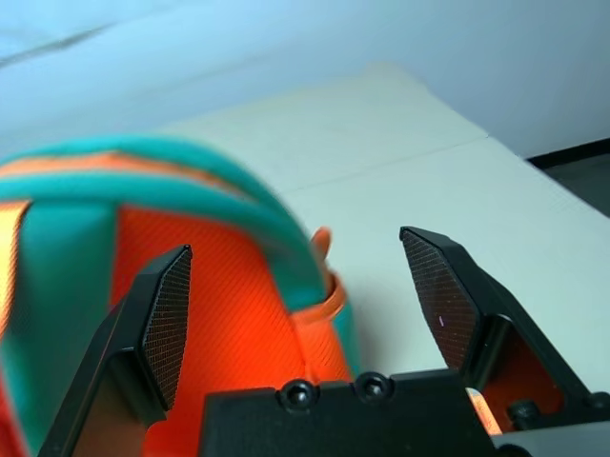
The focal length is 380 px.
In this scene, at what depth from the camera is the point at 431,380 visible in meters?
0.066

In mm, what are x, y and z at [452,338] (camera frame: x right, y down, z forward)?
(42, 30, 102)

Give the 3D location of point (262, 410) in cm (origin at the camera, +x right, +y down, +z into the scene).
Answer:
(-0.6, 3.1, 6.4)

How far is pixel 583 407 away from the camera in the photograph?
0.210ft

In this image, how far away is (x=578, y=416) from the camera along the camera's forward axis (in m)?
0.063

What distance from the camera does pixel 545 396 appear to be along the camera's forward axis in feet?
0.234

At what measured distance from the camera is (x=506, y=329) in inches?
3.32

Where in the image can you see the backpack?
(220, 296)

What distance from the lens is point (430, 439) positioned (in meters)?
0.057

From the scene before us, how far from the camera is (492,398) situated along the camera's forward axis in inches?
3.63

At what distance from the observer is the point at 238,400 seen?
0.216 ft
